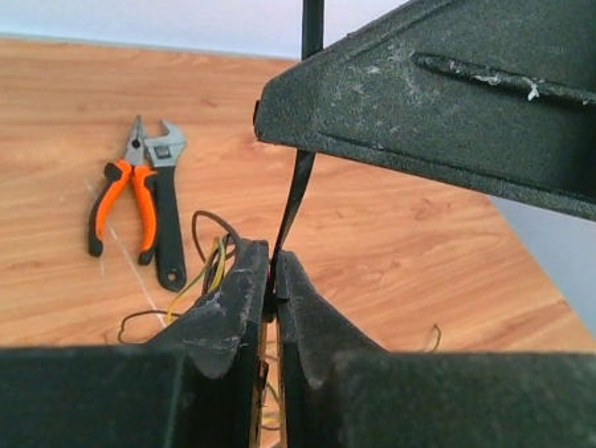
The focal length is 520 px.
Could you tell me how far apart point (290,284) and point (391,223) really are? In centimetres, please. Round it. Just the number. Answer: 52
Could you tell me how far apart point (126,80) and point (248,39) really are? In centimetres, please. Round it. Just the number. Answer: 21
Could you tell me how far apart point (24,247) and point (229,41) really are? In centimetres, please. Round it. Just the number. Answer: 41
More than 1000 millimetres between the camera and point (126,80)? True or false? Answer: False
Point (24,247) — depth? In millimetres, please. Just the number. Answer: 384
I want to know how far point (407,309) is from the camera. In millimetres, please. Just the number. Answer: 552
